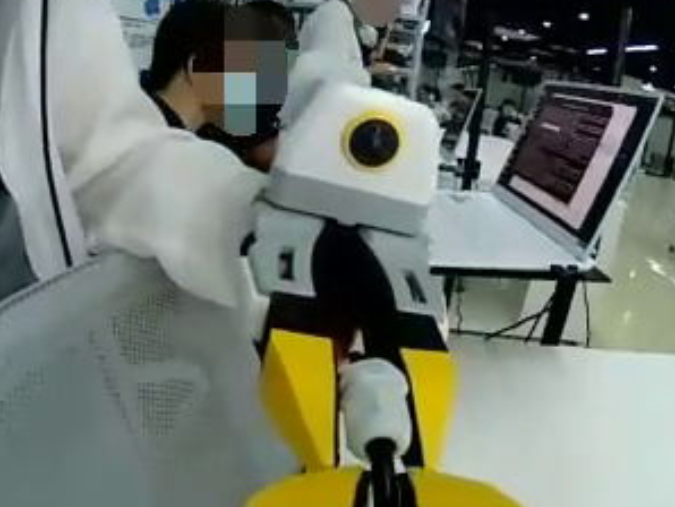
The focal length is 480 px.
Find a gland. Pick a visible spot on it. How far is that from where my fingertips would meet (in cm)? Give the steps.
Where the fingertips would meet: at (407, 475), depth ≈ 12.5 cm
Gland: at (374, 390), depth ≈ 14.1 cm
Forward = object depth - fingertip depth = 14.1 - 12.5 = 1.6 cm
Right of the fingertips ≈ -1.0 cm
Down from the fingertips ≈ -2.1 cm
Total distance = √(forward² + right² + down²) = √(1.6² + (-1.0)² + (-2.1)²) = 2.8 cm
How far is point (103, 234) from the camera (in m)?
0.27
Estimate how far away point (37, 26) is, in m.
0.21
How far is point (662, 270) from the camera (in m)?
3.66
